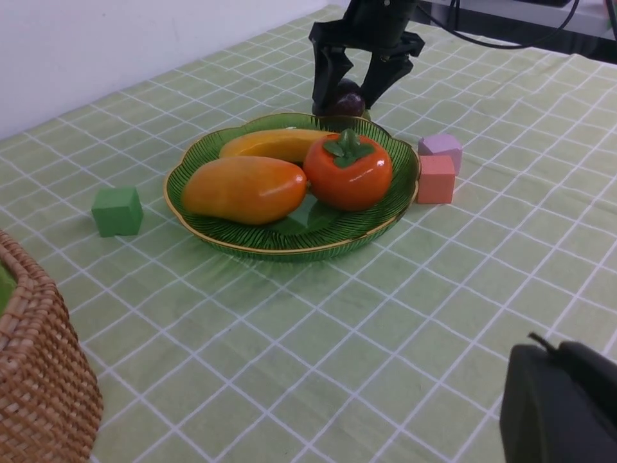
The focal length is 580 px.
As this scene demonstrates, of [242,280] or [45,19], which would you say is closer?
[242,280]

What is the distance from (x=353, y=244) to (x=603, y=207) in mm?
266

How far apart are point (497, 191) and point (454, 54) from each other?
1.227 ft

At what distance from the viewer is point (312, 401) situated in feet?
1.327

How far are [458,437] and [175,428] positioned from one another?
18.8 cm

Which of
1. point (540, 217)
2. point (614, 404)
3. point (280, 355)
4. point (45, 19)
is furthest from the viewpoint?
point (45, 19)

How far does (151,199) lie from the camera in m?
0.623

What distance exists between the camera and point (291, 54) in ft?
3.031

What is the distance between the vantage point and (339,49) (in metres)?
0.611

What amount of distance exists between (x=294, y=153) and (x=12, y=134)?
39.8cm

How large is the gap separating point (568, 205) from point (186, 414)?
42.0 cm

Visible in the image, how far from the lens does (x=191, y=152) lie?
2.063 ft

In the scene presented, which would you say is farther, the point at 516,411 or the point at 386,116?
the point at 386,116

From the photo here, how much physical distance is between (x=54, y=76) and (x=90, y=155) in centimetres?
13.6

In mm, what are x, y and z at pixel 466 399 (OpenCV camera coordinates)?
(110, 117, 401)

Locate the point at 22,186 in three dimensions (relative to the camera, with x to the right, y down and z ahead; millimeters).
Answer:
(-319, -51, 662)

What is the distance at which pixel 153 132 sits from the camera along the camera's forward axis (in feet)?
2.437

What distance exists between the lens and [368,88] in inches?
25.94

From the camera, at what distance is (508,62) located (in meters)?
0.874

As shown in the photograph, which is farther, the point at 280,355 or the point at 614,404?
the point at 280,355

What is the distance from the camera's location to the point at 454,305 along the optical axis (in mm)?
478

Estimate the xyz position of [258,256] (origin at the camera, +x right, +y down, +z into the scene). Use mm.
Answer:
(-42, 21, 494)

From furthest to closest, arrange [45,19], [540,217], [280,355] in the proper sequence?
[45,19]
[540,217]
[280,355]
